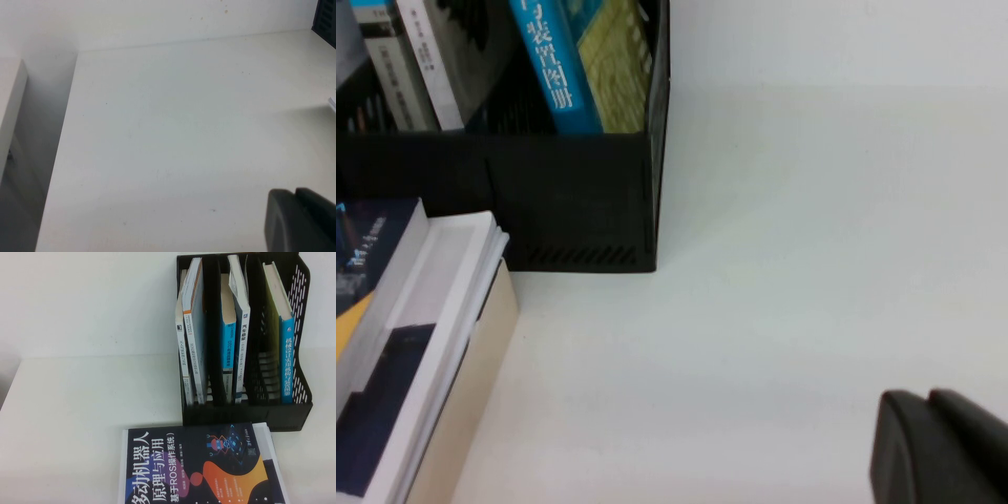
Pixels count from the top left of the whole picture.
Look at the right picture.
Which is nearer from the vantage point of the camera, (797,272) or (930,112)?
(797,272)

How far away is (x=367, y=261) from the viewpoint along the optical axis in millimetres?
294

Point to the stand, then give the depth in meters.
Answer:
(567, 209), 0.345 meters

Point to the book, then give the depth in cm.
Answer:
(378, 347), 27.2 cm

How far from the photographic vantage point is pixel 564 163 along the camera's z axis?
0.327 meters

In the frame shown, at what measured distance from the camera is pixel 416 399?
250mm

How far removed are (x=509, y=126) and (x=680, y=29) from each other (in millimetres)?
182

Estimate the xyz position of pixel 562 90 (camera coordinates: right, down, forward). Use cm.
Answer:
(-5.5, -8.9, 32.5)

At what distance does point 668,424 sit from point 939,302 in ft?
0.551

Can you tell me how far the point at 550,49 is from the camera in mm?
311

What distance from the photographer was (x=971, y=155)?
18.34 inches

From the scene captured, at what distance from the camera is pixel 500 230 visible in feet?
1.122

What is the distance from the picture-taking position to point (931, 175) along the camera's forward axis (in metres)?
0.446

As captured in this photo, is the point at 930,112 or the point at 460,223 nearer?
the point at 460,223

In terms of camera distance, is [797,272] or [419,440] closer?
[419,440]

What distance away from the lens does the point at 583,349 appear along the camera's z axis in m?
0.331

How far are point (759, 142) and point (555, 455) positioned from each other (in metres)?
0.295

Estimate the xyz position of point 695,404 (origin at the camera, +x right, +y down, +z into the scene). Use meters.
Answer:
(0.012, 0.066, 0.304)

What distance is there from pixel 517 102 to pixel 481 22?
0.066 metres
